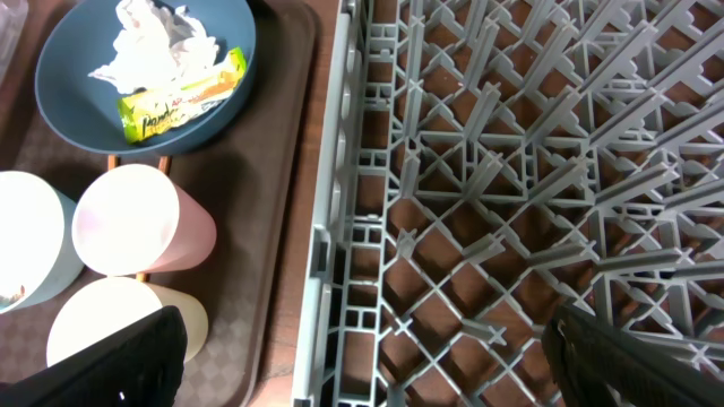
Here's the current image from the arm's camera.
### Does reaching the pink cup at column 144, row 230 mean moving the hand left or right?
left

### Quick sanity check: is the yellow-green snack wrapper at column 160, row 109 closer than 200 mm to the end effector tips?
no

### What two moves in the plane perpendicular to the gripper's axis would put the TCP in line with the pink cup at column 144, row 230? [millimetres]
left 145; down 48

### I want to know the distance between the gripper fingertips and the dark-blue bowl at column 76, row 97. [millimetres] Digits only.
384

